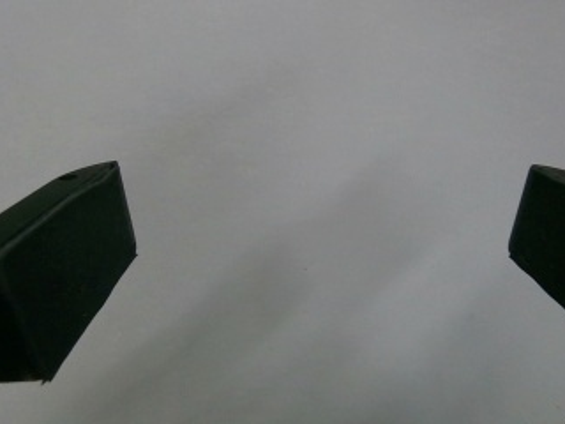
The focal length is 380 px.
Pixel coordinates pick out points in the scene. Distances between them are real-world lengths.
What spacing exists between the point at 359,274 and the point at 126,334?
9.0 centimetres

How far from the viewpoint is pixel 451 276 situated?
0.153m

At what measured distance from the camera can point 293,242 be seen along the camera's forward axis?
157 millimetres

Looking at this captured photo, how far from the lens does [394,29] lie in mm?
202

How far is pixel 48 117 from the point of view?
174 mm

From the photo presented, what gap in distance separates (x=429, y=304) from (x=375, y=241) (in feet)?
0.108

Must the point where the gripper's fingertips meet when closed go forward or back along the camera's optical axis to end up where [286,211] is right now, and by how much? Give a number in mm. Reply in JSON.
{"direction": "forward", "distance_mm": 54}

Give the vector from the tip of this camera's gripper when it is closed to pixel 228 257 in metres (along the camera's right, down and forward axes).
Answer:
(-0.031, 0.022, 0.046)

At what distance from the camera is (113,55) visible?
0.619 feet

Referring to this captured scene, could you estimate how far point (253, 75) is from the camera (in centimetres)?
18.7

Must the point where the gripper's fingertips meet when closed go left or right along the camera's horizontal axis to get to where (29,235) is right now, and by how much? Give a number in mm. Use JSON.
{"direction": "left", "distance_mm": 48}

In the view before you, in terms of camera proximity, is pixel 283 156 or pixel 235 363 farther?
pixel 283 156

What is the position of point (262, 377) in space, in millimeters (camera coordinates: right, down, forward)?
(-7, 59, 137)

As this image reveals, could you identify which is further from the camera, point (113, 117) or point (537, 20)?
point (537, 20)

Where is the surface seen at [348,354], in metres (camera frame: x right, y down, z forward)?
(0.025, 0.053, 0.141)

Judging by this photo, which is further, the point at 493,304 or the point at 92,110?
the point at 92,110

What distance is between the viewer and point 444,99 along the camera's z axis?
0.610 feet

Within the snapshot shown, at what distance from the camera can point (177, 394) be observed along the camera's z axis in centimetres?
13.4

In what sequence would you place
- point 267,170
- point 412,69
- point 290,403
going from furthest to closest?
1. point 412,69
2. point 267,170
3. point 290,403

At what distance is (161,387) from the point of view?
0.443 ft

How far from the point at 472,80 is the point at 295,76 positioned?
3.56 inches

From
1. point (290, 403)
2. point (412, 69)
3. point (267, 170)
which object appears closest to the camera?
point (290, 403)

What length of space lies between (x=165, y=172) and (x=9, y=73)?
0.091 m

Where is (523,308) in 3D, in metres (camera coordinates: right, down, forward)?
(0.097, 0.039, 0.149)

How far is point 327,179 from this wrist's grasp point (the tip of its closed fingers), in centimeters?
6.2

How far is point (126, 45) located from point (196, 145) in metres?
0.069

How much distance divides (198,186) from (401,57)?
123 millimetres
